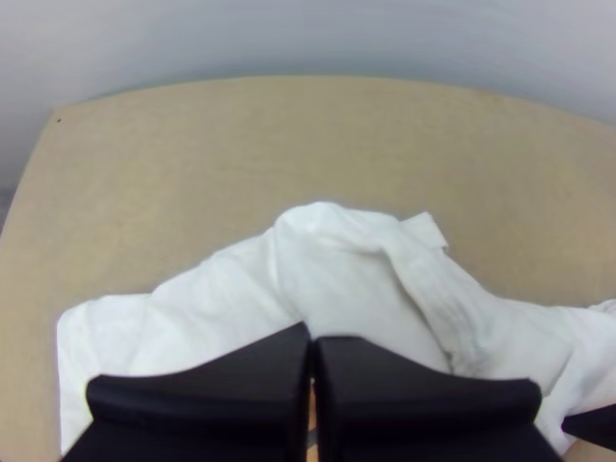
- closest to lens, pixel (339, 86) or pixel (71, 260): Pixel (71, 260).
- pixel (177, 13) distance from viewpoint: 28.9 centimetres.
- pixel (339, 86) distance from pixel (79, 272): 33.3 centimetres.
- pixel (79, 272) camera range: 24.8 centimetres.
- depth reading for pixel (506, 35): 32.1 centimetres.
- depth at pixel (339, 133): 32.0 centimetres.
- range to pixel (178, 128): 32.3 centimetres.
